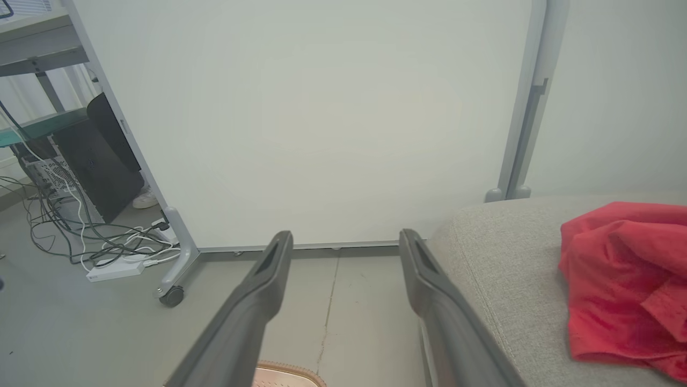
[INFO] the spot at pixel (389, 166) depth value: 70.0 cm
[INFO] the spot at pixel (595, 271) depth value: 22.3 cm
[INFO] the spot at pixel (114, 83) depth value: 61.9 cm
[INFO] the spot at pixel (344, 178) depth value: 72.4 cm
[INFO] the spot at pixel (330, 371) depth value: 58.4 cm
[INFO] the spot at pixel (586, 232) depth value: 24.1 cm
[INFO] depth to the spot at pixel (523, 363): 23.2 cm
